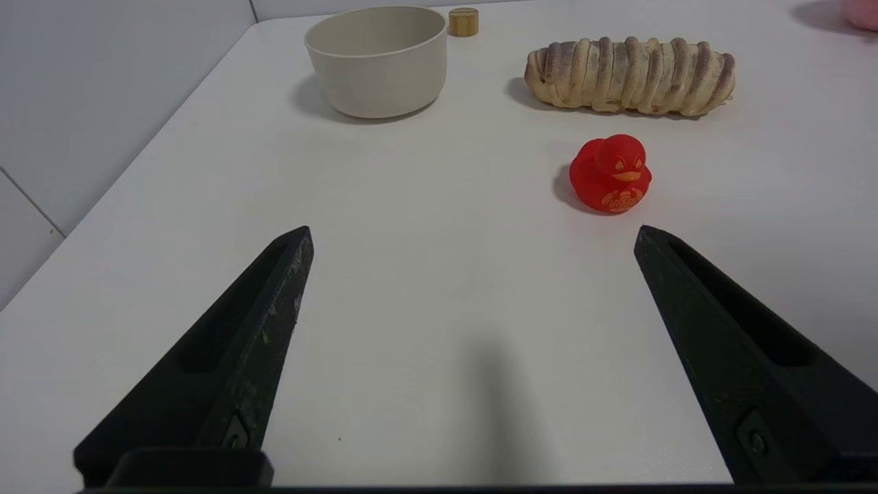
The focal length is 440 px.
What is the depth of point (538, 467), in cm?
16.7
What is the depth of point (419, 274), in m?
0.239
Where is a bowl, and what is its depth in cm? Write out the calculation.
Position in the image: (394, 81)
Edges: (313, 66), (445, 58)
Size in pixels = sqrt((445 - 313)^2 + (66 - 58)^2) = 132 px
Actual size: about 10.0 cm
Distance = focal length * actual size / size in pixels = 440 * 10.0 / 132 = 33.3 cm
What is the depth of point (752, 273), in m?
0.223
